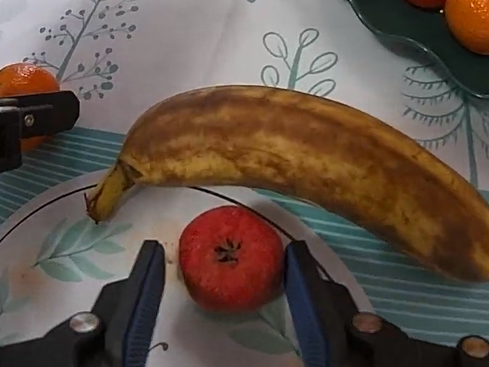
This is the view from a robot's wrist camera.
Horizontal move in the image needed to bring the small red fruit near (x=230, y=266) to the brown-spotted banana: right.
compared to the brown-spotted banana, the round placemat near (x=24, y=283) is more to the left in this shot.
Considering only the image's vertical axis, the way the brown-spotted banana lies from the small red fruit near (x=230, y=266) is up.
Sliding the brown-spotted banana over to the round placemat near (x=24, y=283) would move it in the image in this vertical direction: down.
